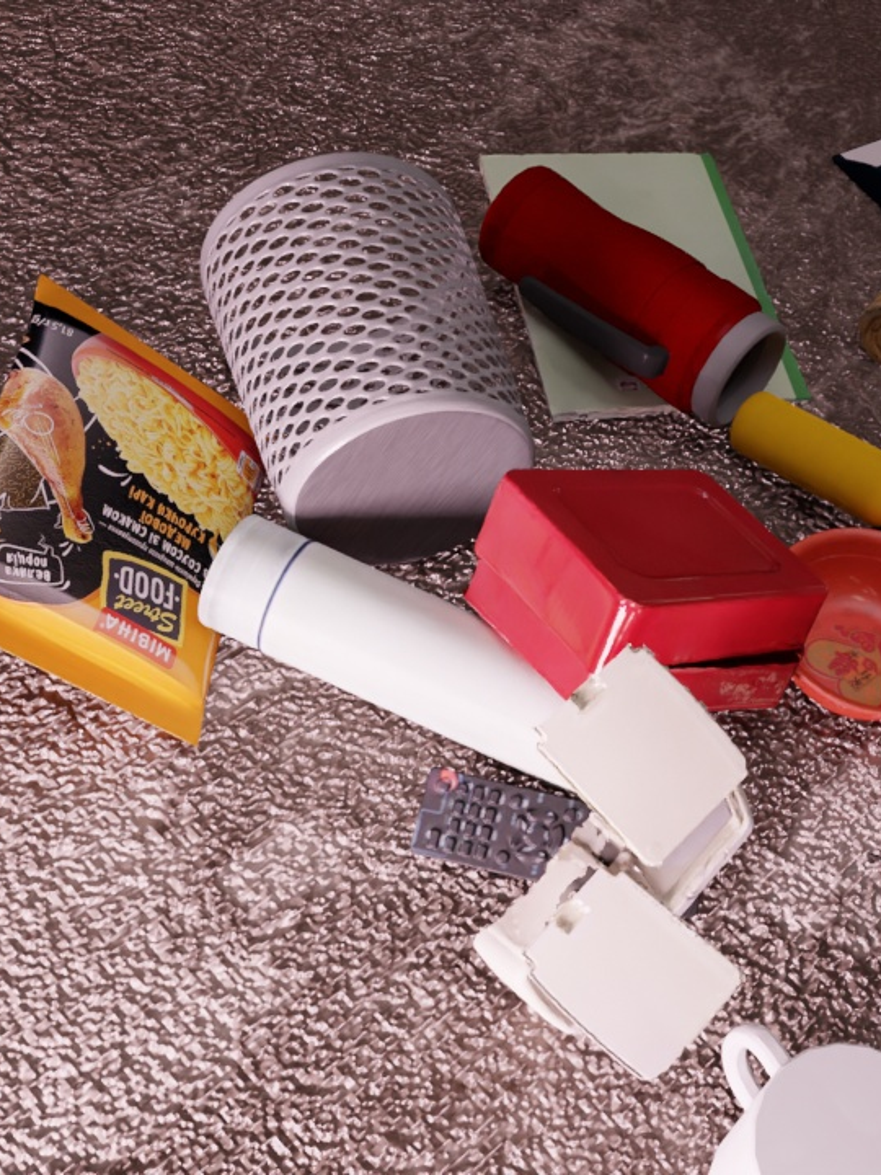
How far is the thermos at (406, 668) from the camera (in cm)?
79.0
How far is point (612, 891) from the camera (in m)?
0.600
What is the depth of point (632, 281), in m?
0.910
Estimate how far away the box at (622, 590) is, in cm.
79.0
